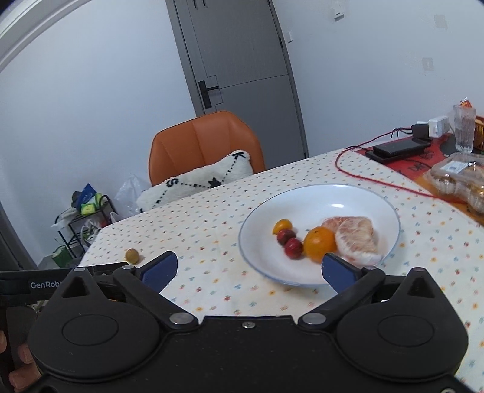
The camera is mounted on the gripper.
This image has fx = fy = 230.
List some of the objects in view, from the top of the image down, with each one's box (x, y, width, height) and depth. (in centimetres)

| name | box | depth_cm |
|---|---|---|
| orange leather chair | [149, 111, 116, 75] | 92.8 |
| black smartphone | [373, 138, 58, 20] | 45.5 |
| white pillow | [137, 150, 116, 61] | 89.0 |
| white plate | [238, 184, 162, 102] | 35.3 |
| orange fruit | [272, 219, 21, 16] | 31.3 |
| orange fruit | [303, 227, 34, 37] | 24.7 |
| red fruit | [276, 229, 20, 17] | 28.9 |
| red fruit | [284, 238, 19, 21] | 26.9 |
| small yellow fruit | [125, 249, 14, 16] | 34.9 |

